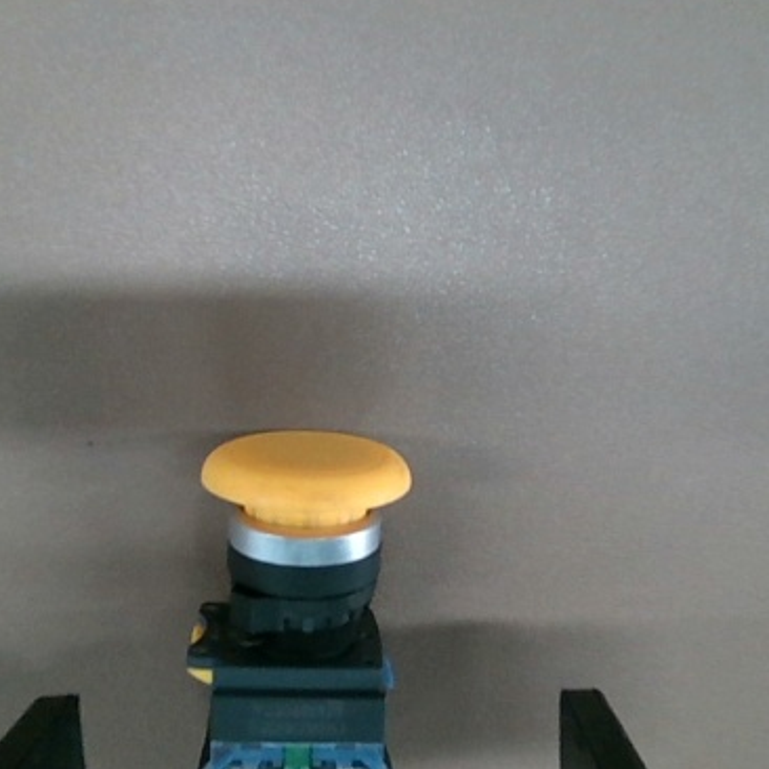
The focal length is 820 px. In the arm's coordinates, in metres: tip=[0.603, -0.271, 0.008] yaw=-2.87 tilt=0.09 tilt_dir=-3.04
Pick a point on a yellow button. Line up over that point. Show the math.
Yellow button: at (301, 629)
Spot straight below the gripper: (321, 706)
Gap right in the image ≈ -0.004 m
Gap up in the image ≈ 0.019 m
Image right, in the arm's axes = (cos(yaw), sin(yaw)) = (cos(-2.87), sin(-2.87)) = (-0.963, -0.268)
Image up, in the arm's axes = (-sin(yaw), cos(yaw)) = (0.268, -0.963)
Move = gap right × image right + gap up × image up = -0.004 × (-0.963, -0.268) + 0.019 × (0.268, -0.963) = (0.009, -0.017) m
Goal = tip + move = (0.603, -0.271) + (0.009, -0.017) = (0.612, -0.288) m
Distance to move = √(0.009² + (-0.017)²) = 0.019 m
Already lined up (within 0.02 m)? 0.019 < 0.02, so yes
